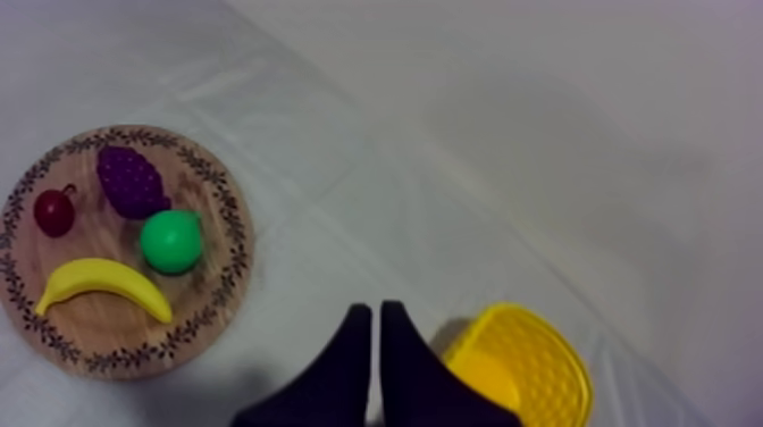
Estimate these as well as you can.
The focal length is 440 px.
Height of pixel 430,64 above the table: 5 inches
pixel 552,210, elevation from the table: 3 inches
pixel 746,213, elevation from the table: 11 inches
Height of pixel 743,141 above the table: 13 inches
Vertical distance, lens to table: 18 inches
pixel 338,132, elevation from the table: 0 inches
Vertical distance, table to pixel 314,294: 0 inches
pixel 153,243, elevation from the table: 2 inches
